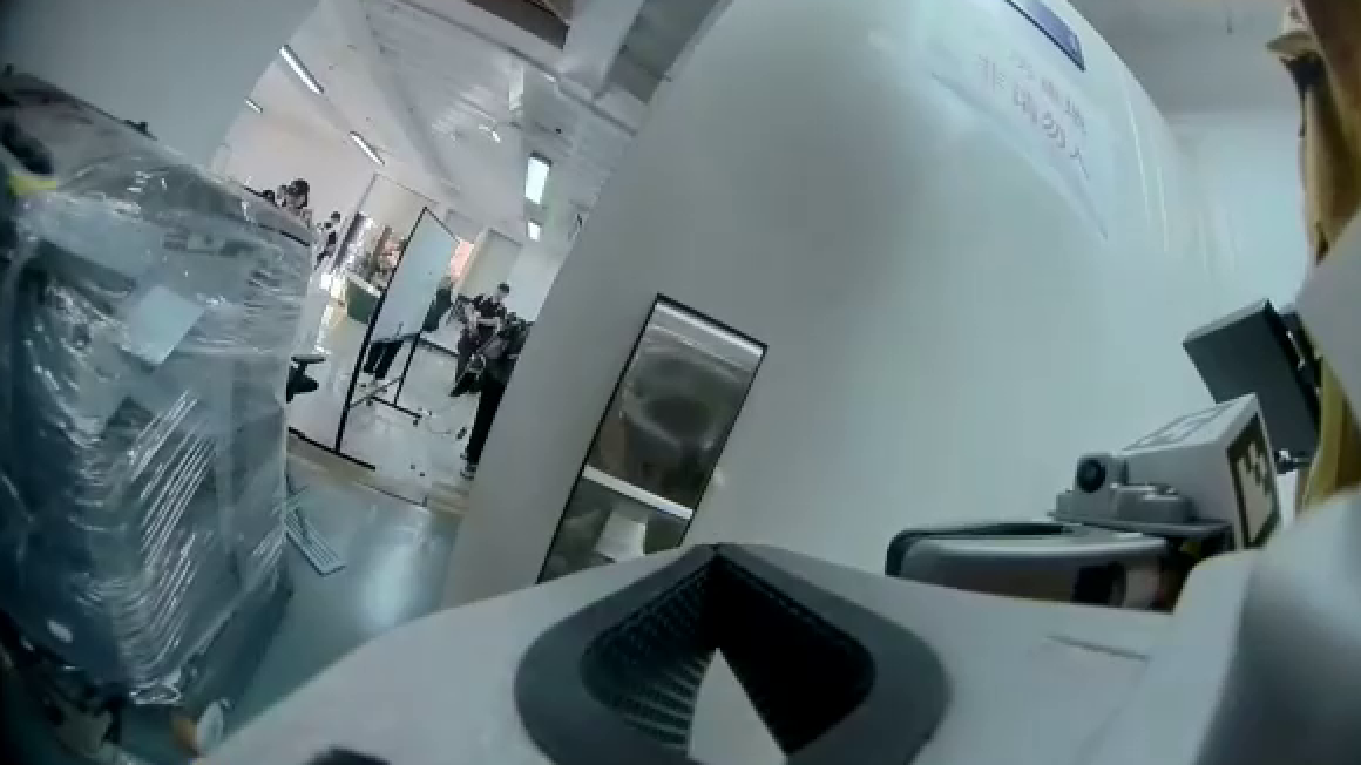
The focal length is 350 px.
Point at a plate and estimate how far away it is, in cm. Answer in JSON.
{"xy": [653, 437], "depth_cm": 15.6}
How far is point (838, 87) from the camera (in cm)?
17.8
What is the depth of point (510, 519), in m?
0.147
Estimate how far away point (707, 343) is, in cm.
16.1
